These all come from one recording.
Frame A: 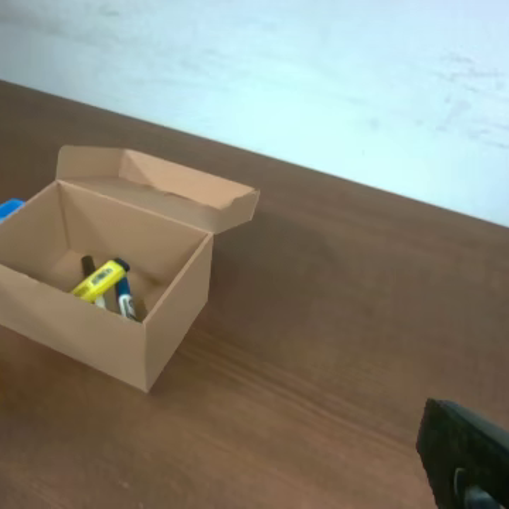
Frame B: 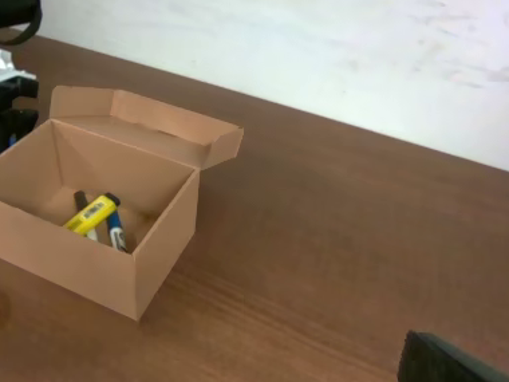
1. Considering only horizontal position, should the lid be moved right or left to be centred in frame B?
Right.
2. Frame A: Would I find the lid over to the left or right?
Left.
